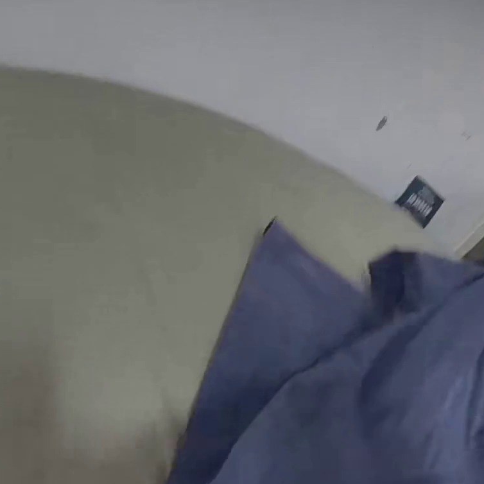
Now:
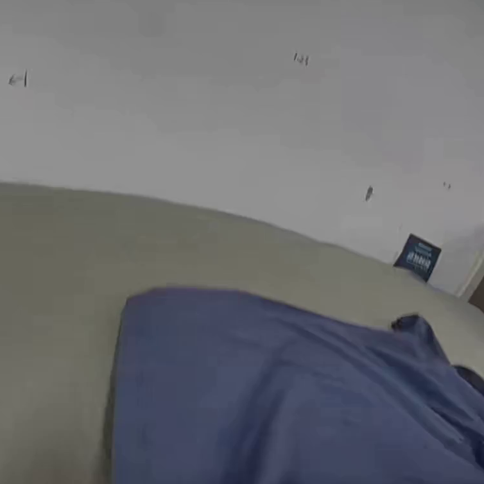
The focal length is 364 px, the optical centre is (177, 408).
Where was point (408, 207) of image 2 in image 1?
[419, 149]
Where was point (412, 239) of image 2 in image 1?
[417, 181]
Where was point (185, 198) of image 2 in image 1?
[178, 94]
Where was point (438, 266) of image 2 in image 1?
[438, 215]
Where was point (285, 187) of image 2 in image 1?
[292, 99]
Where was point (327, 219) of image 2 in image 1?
[332, 142]
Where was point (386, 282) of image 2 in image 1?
[385, 218]
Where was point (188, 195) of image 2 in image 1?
[181, 91]
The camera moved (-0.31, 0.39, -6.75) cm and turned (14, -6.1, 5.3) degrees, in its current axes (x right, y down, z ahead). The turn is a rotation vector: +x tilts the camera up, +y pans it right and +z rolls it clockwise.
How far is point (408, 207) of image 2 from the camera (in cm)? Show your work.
Same point in image 1: (419, 149)
Lens distortion: too large to triangulate
Depth by eye ≈ 87.3 cm
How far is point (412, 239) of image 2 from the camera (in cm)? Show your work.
Same point in image 1: (417, 181)
Lens distortion: too large to triangulate
Depth by eye ≈ 95.4 cm
